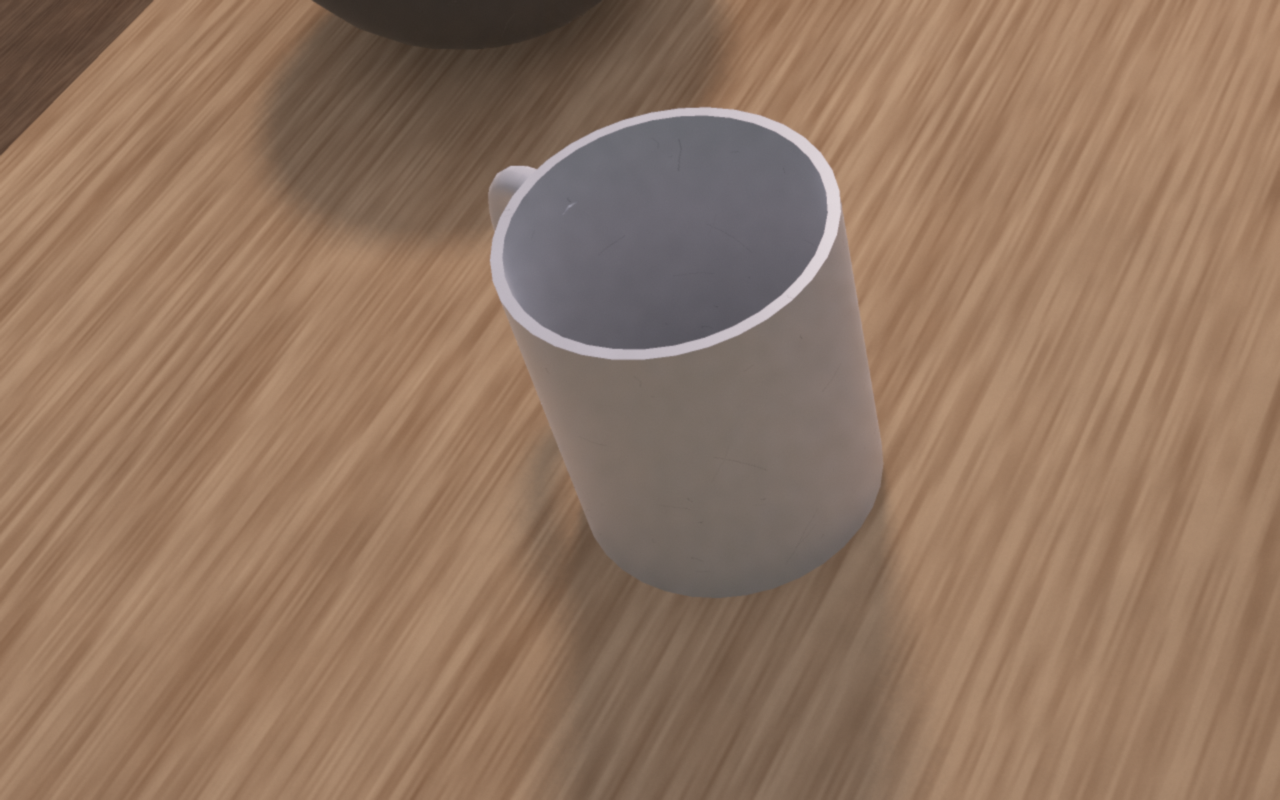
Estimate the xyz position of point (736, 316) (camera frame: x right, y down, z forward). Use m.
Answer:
(0.027, -0.024, 0.477)

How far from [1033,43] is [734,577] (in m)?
0.23

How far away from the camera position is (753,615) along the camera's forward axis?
0.44 meters

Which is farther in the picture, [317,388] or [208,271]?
[208,271]

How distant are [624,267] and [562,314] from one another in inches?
0.93

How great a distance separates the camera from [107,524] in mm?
506

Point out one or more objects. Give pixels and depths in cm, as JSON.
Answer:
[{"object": "mug", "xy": [724, 412], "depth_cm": 38.7}]

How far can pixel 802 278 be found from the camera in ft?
1.24

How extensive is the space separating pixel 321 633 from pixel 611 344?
11.2cm

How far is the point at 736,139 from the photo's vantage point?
0.42 meters

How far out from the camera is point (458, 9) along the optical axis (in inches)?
22.01

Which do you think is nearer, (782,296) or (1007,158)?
(782,296)

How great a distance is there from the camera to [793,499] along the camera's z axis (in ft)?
1.37

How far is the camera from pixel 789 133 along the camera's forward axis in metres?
0.41

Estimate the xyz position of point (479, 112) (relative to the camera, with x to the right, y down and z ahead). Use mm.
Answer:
(-57, -102, 597)

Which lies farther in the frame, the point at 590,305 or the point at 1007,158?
the point at 1007,158

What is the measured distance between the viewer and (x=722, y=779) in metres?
0.41

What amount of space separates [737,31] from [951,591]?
0.25m
